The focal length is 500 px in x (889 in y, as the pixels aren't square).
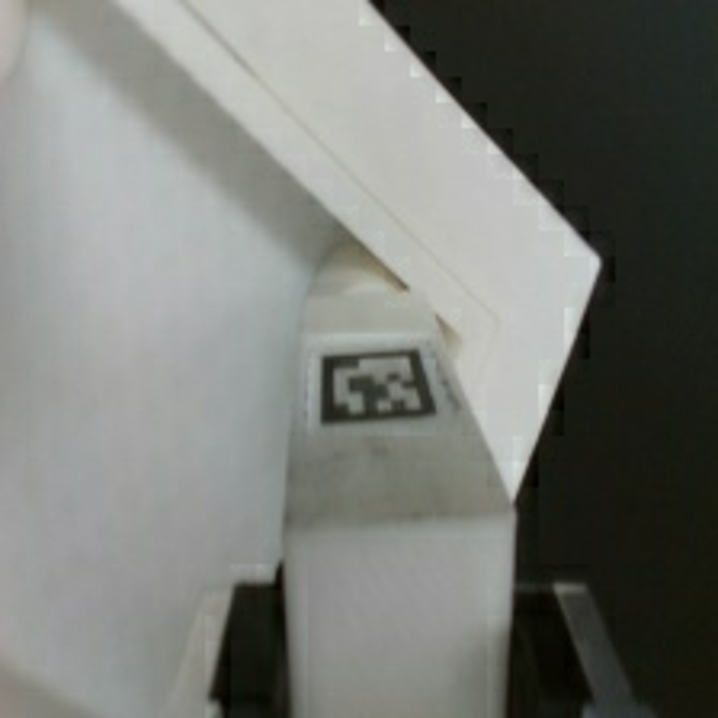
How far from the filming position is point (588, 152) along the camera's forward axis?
0.517ft

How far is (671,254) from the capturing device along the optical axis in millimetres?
167

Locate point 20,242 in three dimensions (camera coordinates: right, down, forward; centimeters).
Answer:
(-9.5, -1.7, 14.1)

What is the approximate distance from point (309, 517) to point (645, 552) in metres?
0.166

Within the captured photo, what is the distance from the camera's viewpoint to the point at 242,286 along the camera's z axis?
151 mm

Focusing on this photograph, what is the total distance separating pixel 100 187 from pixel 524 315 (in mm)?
118

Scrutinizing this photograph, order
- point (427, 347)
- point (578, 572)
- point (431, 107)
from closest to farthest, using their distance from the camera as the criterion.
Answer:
point (427, 347), point (431, 107), point (578, 572)

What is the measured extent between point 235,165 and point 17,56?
0.056 m

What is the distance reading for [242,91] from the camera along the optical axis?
0.118 m

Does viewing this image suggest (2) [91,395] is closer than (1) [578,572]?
Yes

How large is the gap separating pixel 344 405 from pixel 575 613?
0.041 metres

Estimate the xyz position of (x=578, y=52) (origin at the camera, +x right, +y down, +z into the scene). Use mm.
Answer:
(64, -51, 152)

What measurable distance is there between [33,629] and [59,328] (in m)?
0.059

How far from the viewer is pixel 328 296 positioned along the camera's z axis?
11.5 cm

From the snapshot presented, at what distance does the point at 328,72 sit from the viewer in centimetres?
12.0

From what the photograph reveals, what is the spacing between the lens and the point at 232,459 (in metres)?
0.160

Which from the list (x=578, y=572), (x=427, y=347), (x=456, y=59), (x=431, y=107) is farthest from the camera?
(x=578, y=572)

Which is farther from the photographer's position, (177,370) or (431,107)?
(177,370)

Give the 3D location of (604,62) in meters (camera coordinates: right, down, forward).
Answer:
(0.072, -0.049, 0.153)

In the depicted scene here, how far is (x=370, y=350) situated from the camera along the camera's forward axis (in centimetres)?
9.8

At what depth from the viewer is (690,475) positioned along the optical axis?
0.601 ft

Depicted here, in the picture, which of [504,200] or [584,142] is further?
[584,142]

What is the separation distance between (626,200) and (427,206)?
0.076 m
